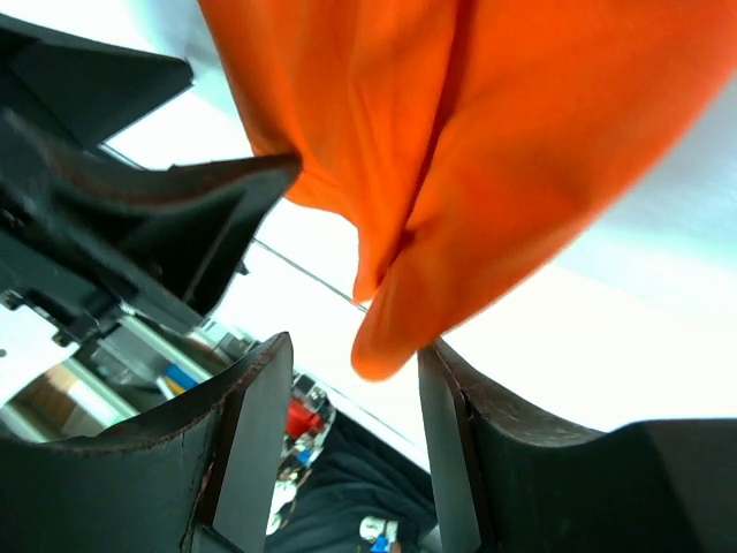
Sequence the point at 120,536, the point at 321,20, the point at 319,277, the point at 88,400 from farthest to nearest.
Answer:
1. the point at 88,400
2. the point at 319,277
3. the point at 321,20
4. the point at 120,536

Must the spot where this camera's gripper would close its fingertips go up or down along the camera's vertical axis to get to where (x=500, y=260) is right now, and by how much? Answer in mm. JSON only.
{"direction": "up", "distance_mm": 25}

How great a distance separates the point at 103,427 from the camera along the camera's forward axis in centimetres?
211.6

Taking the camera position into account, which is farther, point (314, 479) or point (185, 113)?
point (314, 479)

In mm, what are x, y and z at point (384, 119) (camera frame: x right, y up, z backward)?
(4, 49, -137)

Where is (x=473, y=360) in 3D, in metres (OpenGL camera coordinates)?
(0.068, -0.053, -0.301)

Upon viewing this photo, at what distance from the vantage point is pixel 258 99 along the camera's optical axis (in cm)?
18.4

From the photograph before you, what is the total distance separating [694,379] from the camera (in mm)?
180

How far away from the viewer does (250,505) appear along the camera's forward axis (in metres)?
0.096

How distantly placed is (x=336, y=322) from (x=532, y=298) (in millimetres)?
245

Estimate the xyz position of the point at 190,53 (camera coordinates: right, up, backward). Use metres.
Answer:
(-0.084, 0.105, -0.210)

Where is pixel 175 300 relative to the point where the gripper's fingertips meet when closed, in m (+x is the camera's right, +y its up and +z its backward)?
(-0.062, 0.012, -0.007)

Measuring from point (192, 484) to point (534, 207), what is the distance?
0.360 feet

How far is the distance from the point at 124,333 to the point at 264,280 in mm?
2034

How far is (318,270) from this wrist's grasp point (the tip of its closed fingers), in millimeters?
199

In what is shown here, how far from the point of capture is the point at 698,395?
0.187m

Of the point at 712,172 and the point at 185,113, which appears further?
the point at 185,113

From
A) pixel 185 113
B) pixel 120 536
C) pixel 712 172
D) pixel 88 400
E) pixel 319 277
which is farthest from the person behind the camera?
pixel 88 400

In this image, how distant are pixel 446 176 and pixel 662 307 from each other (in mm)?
92

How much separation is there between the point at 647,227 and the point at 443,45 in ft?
0.266

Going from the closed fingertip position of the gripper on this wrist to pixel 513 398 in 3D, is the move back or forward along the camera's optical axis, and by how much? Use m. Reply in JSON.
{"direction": "back", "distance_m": 0.060}

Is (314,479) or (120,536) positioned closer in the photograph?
(120,536)

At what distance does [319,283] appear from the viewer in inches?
14.28

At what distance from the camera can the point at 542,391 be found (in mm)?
276

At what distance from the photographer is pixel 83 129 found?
20.0cm

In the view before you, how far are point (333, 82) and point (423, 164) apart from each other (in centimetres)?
4.1

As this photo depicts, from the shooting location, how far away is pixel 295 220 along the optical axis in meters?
0.293
